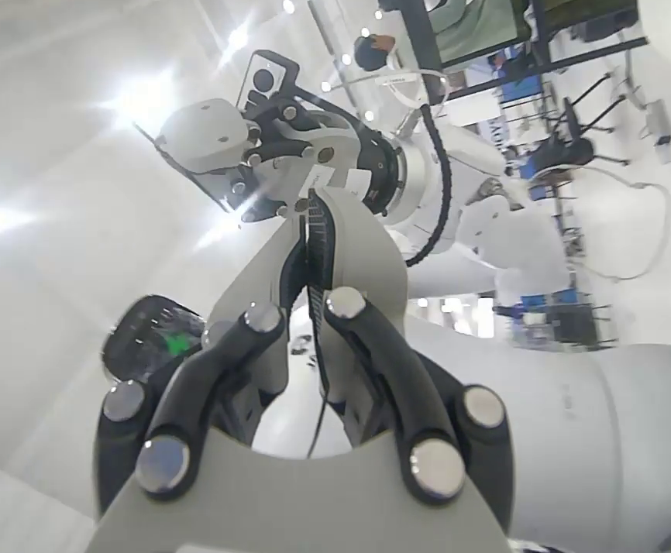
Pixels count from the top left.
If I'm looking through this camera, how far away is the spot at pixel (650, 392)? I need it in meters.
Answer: Roughly 0.415 m
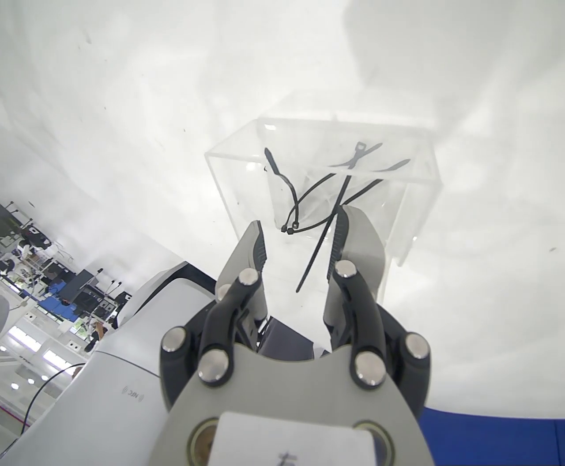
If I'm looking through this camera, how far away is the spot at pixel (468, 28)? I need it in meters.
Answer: Roughly 0.063 m
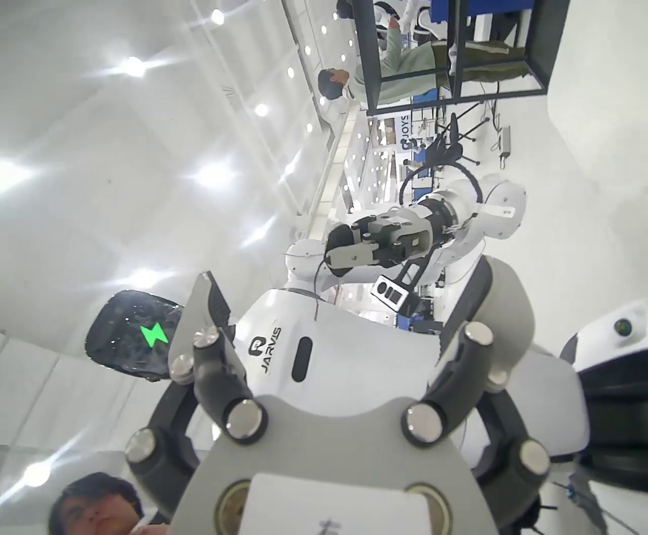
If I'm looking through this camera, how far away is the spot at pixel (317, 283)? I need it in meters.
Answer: Roughly 0.542 m
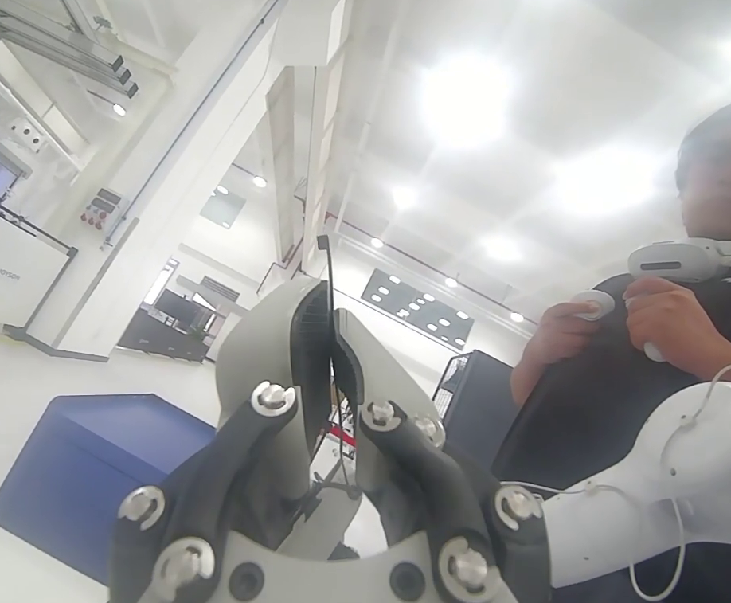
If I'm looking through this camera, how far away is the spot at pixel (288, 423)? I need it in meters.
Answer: Roughly 0.094 m
